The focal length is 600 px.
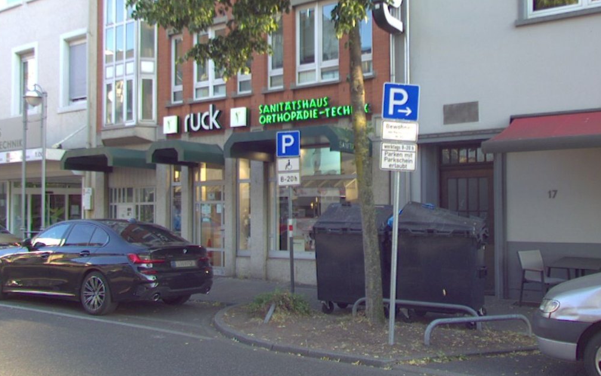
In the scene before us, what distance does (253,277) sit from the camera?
42.3 feet

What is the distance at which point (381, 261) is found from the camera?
7.69 meters

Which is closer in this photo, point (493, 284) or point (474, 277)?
point (474, 277)

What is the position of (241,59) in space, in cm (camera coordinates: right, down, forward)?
(-75, -160, 763)

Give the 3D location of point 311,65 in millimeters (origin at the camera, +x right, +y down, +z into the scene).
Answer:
(231, -2485, 12468)

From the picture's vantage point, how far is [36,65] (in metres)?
18.0

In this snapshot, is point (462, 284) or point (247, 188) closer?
point (462, 284)

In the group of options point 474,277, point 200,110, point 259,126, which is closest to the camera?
point 474,277

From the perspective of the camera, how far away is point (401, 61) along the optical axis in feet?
36.9

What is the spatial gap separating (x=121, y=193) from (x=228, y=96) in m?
4.37

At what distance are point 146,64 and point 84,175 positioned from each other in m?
3.75

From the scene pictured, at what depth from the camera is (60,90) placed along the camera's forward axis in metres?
17.3

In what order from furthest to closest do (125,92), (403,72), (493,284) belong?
(125,92) → (403,72) → (493,284)

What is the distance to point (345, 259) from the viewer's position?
343 inches

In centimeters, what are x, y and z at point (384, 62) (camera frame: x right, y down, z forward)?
(159, -232, 1134)

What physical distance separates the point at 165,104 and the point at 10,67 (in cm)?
723

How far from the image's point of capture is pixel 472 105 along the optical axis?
10.5 meters

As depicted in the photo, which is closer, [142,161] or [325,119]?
[325,119]

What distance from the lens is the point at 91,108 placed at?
644 inches

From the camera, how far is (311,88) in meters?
12.3

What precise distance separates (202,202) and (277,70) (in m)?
3.62

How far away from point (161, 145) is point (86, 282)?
14.5 ft

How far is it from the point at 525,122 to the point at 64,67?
13.2 meters
